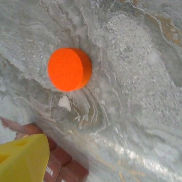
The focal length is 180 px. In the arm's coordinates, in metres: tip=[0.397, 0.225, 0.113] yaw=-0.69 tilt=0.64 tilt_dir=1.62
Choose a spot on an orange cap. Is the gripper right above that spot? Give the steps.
Orange cap: pixel (69, 69)
Where the gripper would land: (159, 109)
Gap right in the image ≈ -0.094 m
Gap up in the image ≈ 0.042 m
Image right, in the arm's axes = (cos(yaw), sin(yaw)) = (cos(-0.69), sin(-0.69)) = (0.771, -0.637)
Image up, in the arm's axes = (-sin(yaw), cos(yaw)) = (0.637, 0.771)
Move = gap right * image right + gap up * image up = -0.094 * (0.771, -0.637) + 0.042 * (0.637, 0.771) = (-0.046, 0.092) m
Target = tip + move = (0.397, 0.225) + (-0.046, 0.092) = (0.351, 0.317) m
Distance to move = sqrt((-0.046)^2 + 0.092^2) = 0.103 m
Lined up (within 0.02 m)? 0.103 >= 0.02, so no
